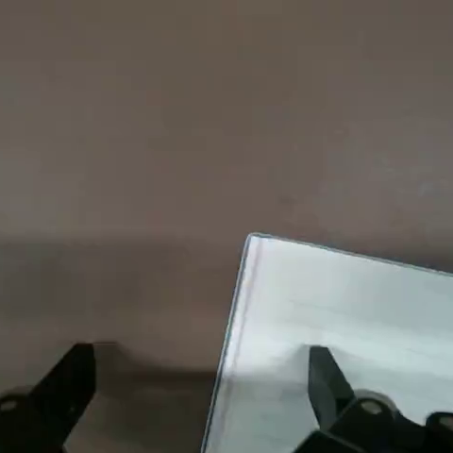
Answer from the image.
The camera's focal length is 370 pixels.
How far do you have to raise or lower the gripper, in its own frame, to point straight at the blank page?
Up: 0.5 inches.
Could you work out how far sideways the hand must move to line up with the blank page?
Right: 3.4 inches.
